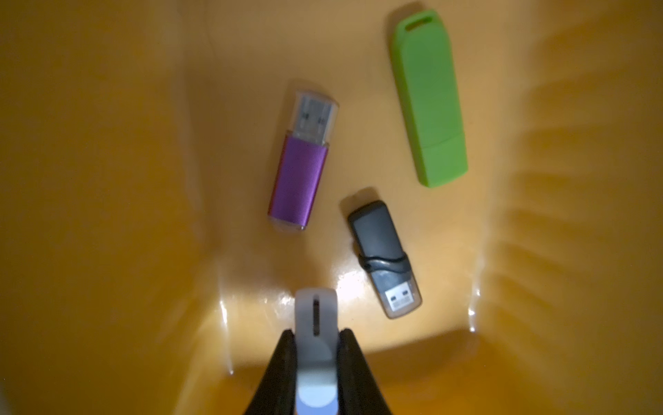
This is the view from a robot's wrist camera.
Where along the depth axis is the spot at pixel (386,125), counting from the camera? 0.094 m
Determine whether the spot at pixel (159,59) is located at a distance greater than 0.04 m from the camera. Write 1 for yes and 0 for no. 1
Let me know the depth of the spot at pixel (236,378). 0.125 m
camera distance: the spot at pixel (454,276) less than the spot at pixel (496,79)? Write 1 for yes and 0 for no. 0
